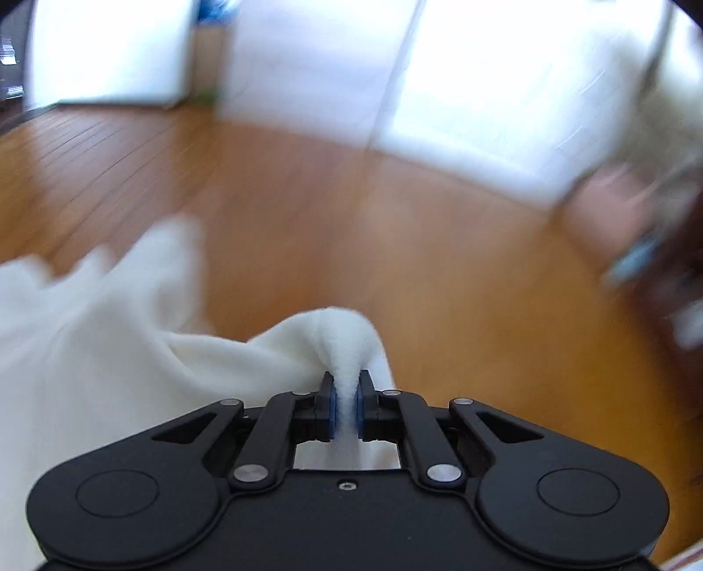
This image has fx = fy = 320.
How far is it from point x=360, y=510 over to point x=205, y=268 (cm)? About 31.9cm apart.
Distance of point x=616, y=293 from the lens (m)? It's roughly 0.578m from the lens.
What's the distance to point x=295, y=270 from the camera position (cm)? 35.1cm.
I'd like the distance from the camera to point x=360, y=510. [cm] The depth is 4.4cm.
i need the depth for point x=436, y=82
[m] 0.651m from the camera.
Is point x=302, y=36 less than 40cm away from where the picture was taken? no
